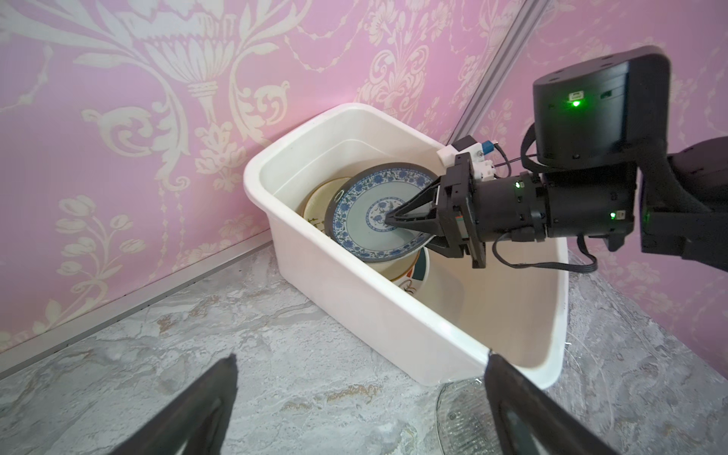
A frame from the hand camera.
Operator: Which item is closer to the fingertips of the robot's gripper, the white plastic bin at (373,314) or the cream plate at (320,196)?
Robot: white plastic bin
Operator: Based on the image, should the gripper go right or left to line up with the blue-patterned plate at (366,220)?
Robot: right
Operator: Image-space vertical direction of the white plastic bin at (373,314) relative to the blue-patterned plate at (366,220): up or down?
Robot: down
